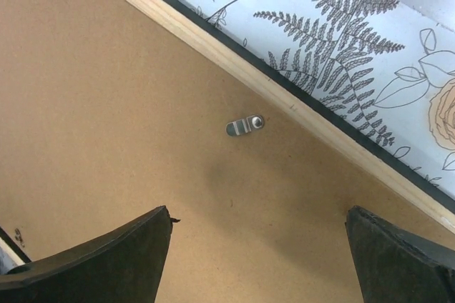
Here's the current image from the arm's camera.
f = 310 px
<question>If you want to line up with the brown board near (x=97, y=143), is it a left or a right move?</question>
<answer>left</answer>
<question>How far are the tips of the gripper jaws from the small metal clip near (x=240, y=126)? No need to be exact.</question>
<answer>about 2 in</answer>
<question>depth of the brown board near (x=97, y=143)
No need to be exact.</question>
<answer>about 9 in</answer>
